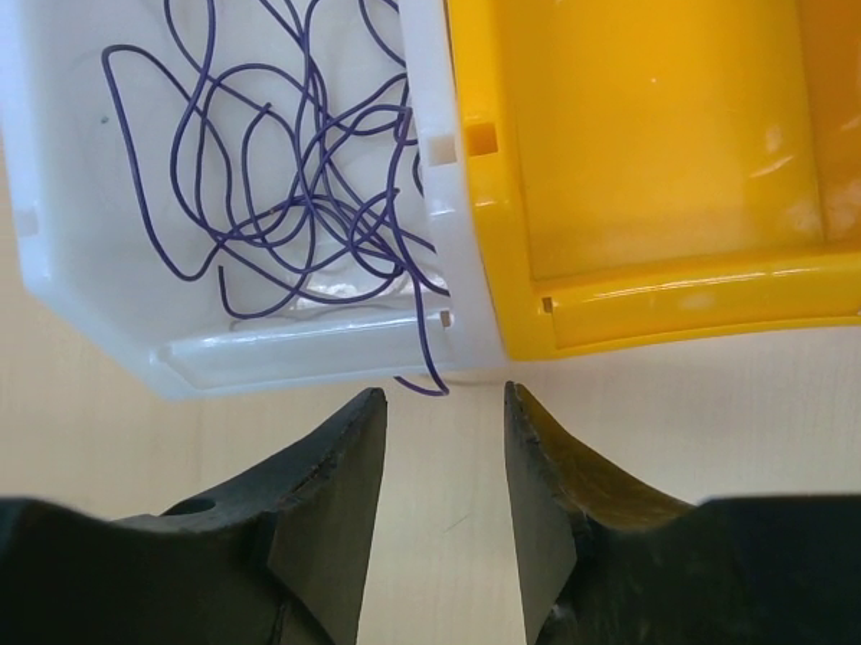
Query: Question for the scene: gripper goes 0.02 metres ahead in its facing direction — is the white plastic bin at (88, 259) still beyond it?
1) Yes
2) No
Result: 1) Yes
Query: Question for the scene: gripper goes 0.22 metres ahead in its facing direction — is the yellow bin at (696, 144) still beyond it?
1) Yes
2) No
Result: 2) No
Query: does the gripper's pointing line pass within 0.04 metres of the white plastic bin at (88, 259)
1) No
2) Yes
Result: 1) No
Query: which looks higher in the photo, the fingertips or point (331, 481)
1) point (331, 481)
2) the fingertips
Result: 2) the fingertips
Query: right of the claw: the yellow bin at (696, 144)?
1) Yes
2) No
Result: 1) Yes
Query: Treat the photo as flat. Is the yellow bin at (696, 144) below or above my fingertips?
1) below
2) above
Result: 2) above
